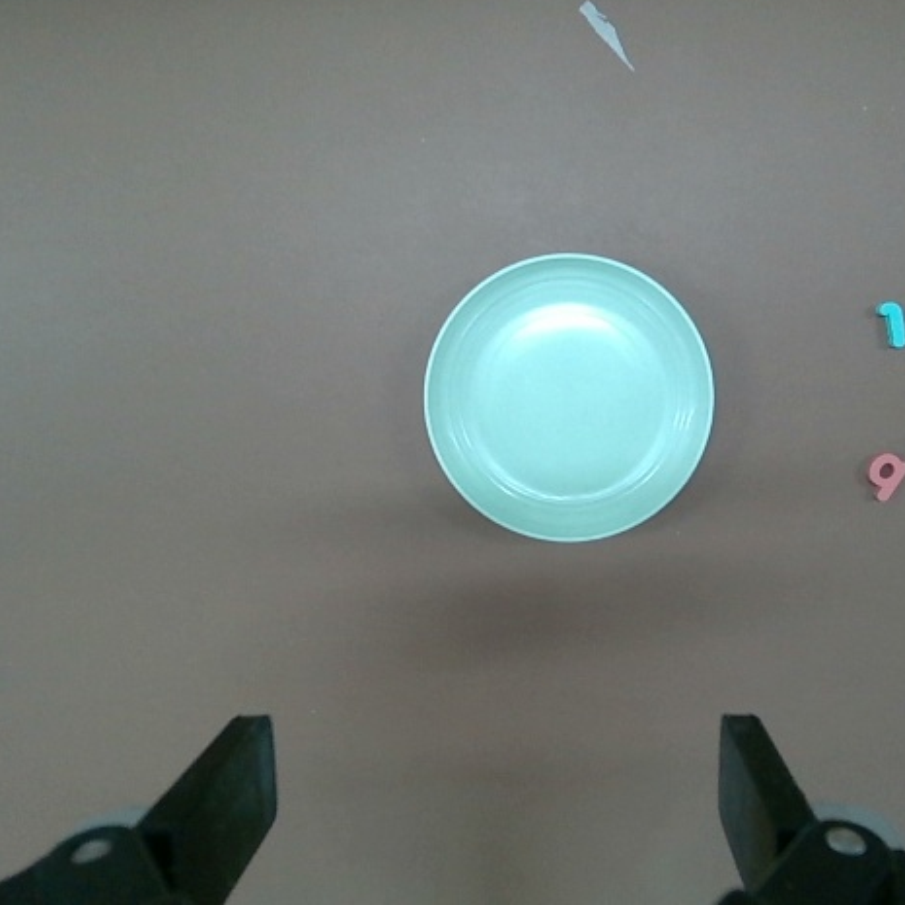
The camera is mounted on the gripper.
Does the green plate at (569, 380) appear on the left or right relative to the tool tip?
right
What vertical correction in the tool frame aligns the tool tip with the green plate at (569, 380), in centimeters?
up by 7.6 centimeters
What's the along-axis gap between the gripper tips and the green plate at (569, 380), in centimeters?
37.7 centimeters
